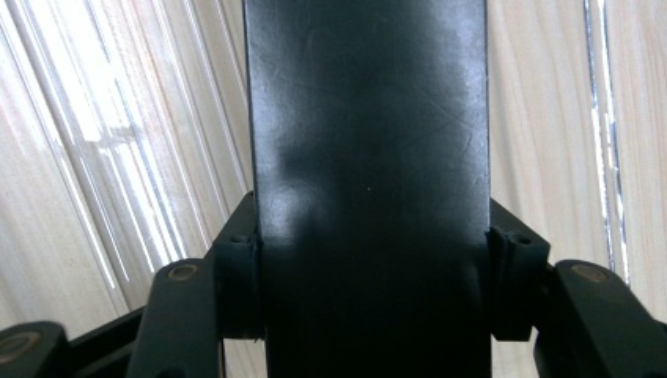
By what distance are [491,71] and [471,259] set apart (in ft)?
0.369

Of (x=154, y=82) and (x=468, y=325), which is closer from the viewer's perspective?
(x=468, y=325)

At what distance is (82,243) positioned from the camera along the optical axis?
0.435 feet

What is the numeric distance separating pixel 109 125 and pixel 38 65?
0.030 metres

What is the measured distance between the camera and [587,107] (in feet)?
0.548

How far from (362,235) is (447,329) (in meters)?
0.029

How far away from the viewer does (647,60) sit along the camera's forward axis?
170 millimetres

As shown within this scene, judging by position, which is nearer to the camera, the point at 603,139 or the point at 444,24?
the point at 444,24

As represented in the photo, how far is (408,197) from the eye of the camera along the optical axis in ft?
0.243

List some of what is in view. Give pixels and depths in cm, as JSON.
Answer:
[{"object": "dark box", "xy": [365, 158], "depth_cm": 7.3}]

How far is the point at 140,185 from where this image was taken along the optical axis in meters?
0.134

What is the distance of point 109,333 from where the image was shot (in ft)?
0.206

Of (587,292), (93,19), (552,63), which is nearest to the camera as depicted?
(587,292)

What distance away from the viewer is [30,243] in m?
0.129

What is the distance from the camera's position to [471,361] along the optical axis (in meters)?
0.077

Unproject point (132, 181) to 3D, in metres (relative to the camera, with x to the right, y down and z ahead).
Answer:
(-0.078, -0.003, 0.133)

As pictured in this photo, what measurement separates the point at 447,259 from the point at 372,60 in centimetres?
4.6

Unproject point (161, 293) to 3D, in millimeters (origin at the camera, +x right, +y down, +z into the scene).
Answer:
(-31, 19, 61)
